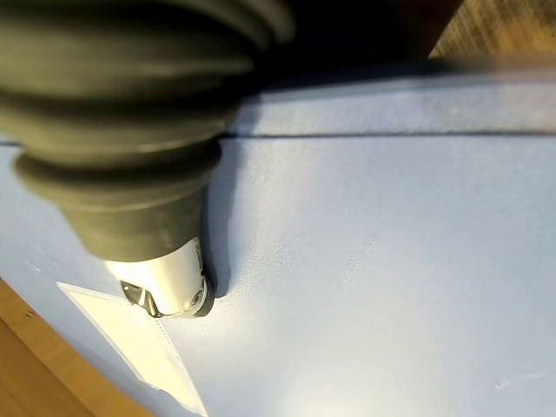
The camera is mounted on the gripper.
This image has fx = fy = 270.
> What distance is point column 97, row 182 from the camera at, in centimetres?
Maybe 6.2 centimetres.
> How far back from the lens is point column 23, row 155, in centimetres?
6.6 centimetres.
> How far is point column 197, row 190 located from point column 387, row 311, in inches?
approx 2.8 inches
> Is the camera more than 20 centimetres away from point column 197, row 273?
No
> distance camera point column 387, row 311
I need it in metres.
Roughly 0.090 metres.
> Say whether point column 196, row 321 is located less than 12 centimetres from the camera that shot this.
No
